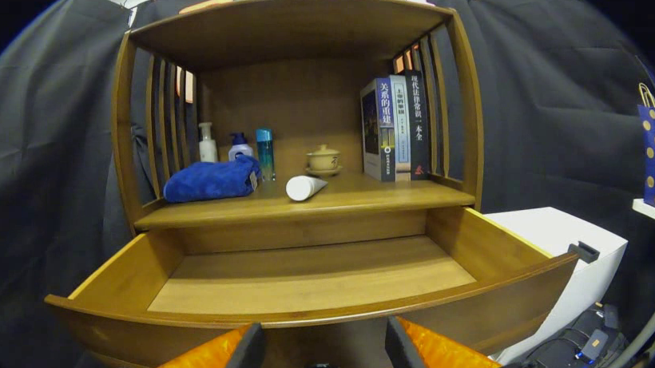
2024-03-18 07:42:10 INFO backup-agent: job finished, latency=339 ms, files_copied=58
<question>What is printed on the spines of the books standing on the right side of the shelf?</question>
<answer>The spines are printed with Chinese characters.</answer>
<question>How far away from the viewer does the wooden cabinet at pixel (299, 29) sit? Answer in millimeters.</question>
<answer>Looks like 453 mm.</answer>
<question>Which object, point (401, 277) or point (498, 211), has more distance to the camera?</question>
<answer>It's point (498, 211).</answer>
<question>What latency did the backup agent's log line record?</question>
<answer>The log line recorded a latency of 339 ms.</answer>
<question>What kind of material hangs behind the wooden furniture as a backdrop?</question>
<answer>Dark fabric</answer>
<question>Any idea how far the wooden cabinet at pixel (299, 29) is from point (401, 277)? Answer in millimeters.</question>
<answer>About 568 mm.</answer>
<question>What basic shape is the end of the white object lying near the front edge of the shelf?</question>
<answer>Round, like a circle</answer>
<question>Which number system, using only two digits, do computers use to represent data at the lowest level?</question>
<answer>Binary</answer>
